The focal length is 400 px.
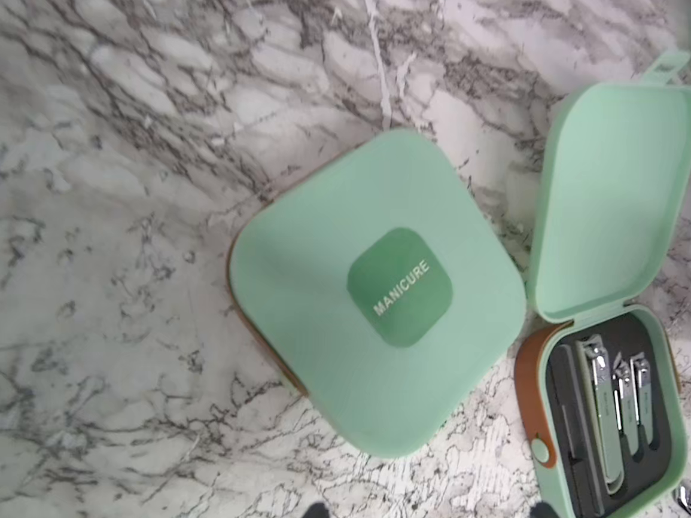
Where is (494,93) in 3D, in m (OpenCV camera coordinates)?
(0.086, -0.089, 0.226)

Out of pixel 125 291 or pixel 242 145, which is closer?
pixel 125 291

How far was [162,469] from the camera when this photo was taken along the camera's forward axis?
15.3 centimetres

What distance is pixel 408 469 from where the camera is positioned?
17.4cm

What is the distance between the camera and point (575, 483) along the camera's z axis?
0.183 meters

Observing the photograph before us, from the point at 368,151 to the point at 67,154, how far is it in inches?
4.17

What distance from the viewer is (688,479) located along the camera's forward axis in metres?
0.220

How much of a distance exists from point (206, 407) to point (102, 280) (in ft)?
0.183

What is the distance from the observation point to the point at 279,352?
145 mm

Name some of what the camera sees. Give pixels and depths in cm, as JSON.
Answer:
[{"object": "closed case", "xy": [376, 292], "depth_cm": 15.6}]

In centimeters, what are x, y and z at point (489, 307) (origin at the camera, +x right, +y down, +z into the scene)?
(6.4, 2.0, 16.8)

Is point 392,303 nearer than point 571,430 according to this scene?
Yes

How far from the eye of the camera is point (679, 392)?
0.207 metres

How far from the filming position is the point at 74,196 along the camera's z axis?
6.42 inches

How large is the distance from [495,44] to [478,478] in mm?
226

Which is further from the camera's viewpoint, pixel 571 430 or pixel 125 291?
pixel 571 430

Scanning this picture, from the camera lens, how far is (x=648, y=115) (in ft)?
0.551

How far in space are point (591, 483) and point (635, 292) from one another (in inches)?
4.02
